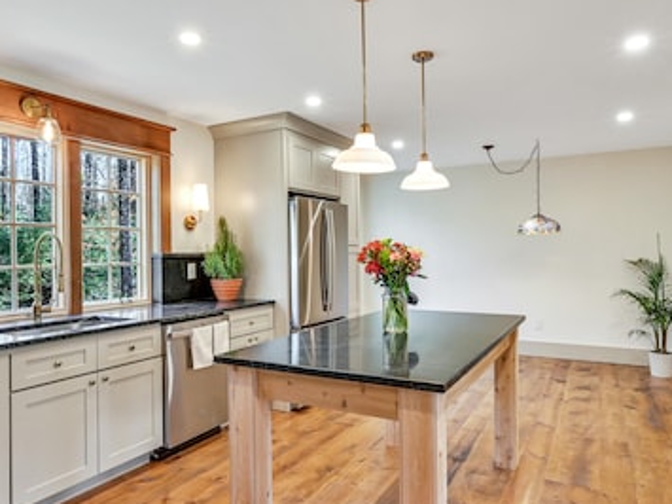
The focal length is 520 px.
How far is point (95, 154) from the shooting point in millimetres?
3745

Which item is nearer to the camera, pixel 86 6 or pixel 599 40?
pixel 86 6

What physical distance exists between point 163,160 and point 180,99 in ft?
1.82

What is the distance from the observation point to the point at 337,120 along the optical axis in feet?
14.8

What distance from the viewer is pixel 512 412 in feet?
10.5

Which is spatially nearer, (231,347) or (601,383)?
(231,347)

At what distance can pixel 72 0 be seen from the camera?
2319 mm

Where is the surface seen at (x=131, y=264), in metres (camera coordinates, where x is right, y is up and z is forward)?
(-1.62, -0.10, 3.99)

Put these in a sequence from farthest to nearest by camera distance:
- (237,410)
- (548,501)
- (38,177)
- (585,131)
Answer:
(585,131) → (38,177) → (548,501) → (237,410)

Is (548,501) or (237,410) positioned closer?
(237,410)

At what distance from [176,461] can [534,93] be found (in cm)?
357

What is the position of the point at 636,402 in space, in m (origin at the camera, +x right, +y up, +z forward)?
(2.58, -1.30, 4.54)

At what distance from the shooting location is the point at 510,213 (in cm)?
661

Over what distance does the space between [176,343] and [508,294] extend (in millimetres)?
4625

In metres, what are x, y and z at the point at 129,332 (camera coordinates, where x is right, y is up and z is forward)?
(-1.24, -0.48, 3.04)

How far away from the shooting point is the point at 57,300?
3.37 metres

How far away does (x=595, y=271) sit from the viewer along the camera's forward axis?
6188 millimetres

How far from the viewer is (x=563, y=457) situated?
3.37 meters

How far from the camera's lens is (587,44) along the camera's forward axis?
296 centimetres

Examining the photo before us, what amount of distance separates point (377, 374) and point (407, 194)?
5.54 metres

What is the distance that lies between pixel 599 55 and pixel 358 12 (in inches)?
61.9

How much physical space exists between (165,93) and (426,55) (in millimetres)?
1847

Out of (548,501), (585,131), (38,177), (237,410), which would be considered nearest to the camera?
(237,410)
